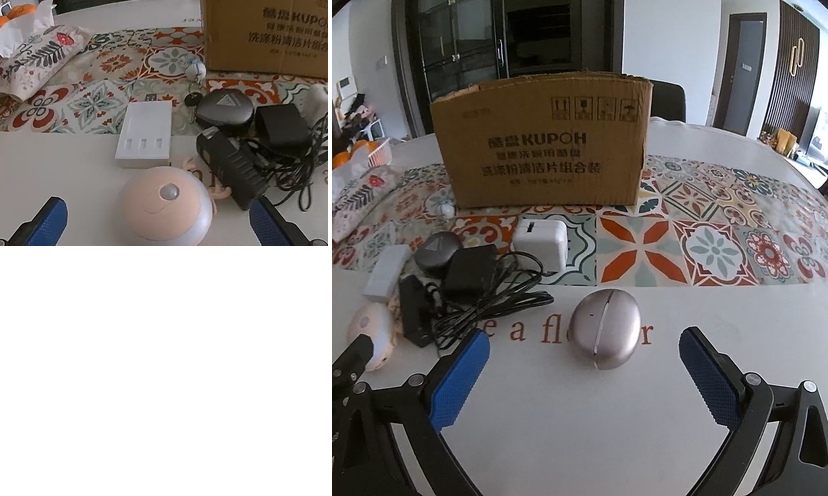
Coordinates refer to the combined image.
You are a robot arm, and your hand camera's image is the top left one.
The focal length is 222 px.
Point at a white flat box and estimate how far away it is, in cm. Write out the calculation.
Location: (145, 134)
Opposite edges: (120, 133), (171, 134)
Size in pixels = √((171 - 120)² + (134 - 133)²) = 51 px
Real size ≈ 4.9 cm
Distance = focal length × real size / size in pixels = 222 × 4.9 / 51 = 21.3 cm
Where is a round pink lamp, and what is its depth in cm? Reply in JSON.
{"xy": [166, 212], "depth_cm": 13.6}
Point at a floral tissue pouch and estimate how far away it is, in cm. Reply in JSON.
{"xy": [34, 60], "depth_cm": 29.5}
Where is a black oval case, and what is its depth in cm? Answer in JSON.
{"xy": [224, 109], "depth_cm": 20.1}
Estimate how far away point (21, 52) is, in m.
0.29
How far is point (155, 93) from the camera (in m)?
0.27
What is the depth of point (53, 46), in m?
0.32
